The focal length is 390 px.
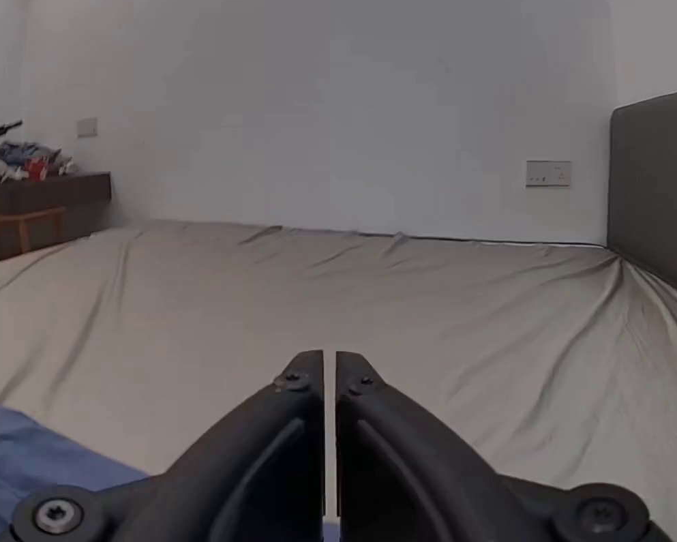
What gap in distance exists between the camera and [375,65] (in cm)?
126.4

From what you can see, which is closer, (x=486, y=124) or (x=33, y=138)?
(x=486, y=124)

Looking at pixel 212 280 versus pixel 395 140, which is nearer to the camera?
pixel 212 280

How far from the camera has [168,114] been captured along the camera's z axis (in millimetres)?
1521

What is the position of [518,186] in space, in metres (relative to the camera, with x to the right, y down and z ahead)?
(0.652, -0.283, 1.276)

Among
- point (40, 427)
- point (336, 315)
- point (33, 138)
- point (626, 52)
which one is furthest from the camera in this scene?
point (33, 138)

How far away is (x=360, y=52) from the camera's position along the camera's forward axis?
1260 mm

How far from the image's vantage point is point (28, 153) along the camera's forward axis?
1.44 meters

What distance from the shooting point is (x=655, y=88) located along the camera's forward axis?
2.715ft

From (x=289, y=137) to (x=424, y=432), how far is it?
147.0 cm

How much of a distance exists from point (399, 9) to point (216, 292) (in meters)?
1.16

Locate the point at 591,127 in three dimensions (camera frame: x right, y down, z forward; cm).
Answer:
(92.7, -47.3, 114.1)

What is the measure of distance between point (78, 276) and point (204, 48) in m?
1.09

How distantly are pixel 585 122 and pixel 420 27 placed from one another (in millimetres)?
706

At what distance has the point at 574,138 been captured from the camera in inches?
46.05

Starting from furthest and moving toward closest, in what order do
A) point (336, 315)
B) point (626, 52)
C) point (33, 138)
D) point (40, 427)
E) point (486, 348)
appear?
point (33, 138) → point (626, 52) → point (336, 315) → point (486, 348) → point (40, 427)

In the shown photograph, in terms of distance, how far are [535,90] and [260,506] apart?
4.805 ft

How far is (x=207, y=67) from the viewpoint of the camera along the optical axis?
1.41 m

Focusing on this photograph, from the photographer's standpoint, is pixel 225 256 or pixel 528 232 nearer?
pixel 225 256

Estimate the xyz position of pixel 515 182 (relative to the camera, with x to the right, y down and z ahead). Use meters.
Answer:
(0.639, -0.298, 1.275)

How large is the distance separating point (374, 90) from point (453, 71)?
30.0cm

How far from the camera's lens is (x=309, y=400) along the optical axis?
0.09m

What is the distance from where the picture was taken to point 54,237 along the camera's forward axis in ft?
4.99
